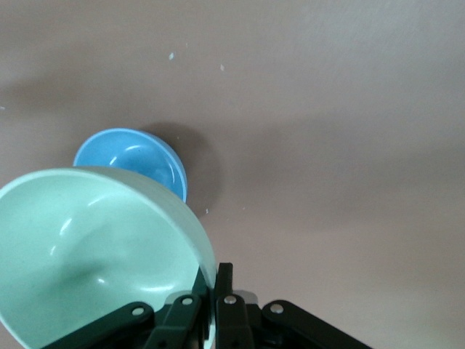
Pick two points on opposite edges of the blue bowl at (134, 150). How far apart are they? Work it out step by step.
Physical size: about 10.8 cm
Edge pixels: (85, 141), (185, 174)
Size in the image = sqrt((185 - 85)^2 + (174 - 141)^2) = 105 px
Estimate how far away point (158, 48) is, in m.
0.314
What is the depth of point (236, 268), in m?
0.391
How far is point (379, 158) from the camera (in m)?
0.319
